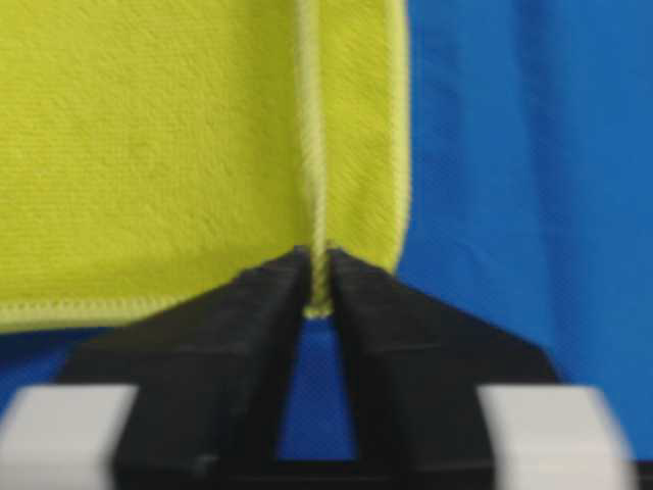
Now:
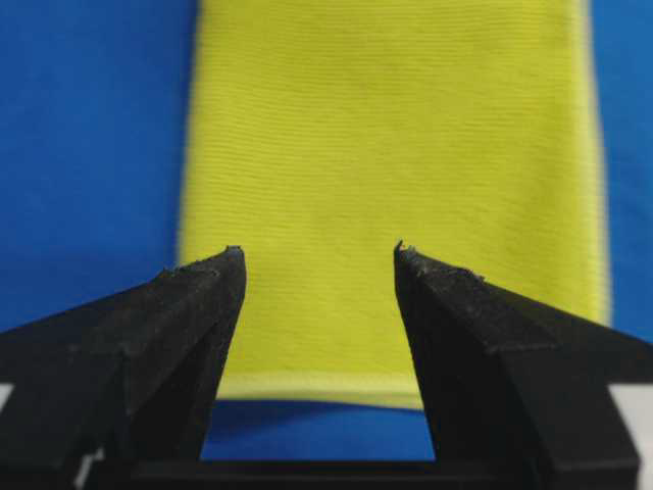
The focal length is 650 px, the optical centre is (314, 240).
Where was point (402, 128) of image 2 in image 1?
[173, 14]
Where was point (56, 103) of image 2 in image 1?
out of view
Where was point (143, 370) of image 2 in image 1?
on the gripper
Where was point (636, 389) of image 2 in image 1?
on the gripper
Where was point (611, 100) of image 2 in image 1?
out of view
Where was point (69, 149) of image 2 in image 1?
out of view
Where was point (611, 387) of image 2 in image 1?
on the gripper
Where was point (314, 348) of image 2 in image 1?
[81, 272]
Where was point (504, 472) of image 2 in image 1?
on the gripper
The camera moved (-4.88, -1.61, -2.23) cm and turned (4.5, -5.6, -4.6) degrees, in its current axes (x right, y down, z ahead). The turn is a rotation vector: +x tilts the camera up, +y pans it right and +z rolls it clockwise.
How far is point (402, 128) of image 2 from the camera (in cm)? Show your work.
Same point in image 1: (173, 14)
Lens distortion: small
With the camera's turn undone = (173, 14) rotated by (-4.5, 5.6, 4.6) degrees = (257, 65)
Parallax in x = 257 − 402 = -145 px
Pixels from centre = 257 − 314 = -57 px
Depth = (focal length × move right − pixels from centre × move ahead) / parallax = (650 × (-4.88) − (-57) × (-2.23)) / (-145) = (-3172 − 127.11) / (-145) = -3299.11 / (-145) = 22.8 cm
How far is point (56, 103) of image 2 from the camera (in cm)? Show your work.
Same point in image 1: out of view, so can't triangulate
Estimated depth ≈ 24.0 cm
